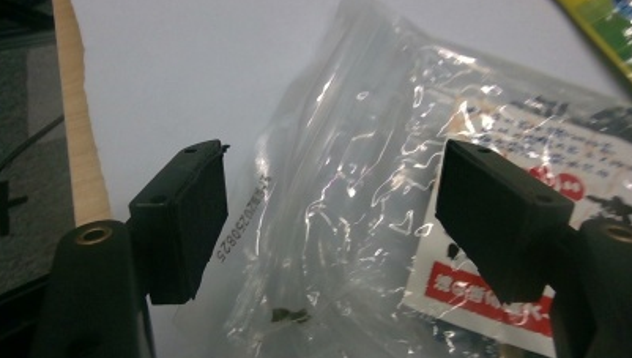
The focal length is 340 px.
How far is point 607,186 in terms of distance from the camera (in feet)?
0.452

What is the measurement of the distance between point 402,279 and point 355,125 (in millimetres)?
75

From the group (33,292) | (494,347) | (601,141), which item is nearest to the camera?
(33,292)

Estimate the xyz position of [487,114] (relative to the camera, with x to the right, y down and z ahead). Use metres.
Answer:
(0.079, -0.030, 0.158)

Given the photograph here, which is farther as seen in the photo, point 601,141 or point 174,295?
point 601,141

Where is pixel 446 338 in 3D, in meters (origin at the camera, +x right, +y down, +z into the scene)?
(0.047, 0.057, 0.123)

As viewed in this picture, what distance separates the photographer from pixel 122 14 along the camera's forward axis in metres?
0.191

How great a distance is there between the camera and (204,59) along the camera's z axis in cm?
18.1

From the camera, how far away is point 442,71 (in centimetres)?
19.2

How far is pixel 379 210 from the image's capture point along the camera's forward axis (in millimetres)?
147

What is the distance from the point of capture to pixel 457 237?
99 mm

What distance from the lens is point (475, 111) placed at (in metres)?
0.160

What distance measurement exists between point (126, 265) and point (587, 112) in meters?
0.191

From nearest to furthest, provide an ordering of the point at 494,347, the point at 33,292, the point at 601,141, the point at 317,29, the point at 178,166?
the point at 33,292
the point at 178,166
the point at 494,347
the point at 601,141
the point at 317,29

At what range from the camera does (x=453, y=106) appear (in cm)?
17.2

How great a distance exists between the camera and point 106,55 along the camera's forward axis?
0.579 feet

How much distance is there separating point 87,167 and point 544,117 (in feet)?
0.686

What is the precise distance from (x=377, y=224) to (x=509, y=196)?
6.9 cm

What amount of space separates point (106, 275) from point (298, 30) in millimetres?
173

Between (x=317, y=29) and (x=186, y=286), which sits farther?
(x=317, y=29)

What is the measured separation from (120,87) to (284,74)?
82 mm

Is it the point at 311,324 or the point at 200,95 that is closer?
the point at 311,324

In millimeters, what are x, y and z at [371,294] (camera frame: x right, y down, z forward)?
(21, 44, 130)
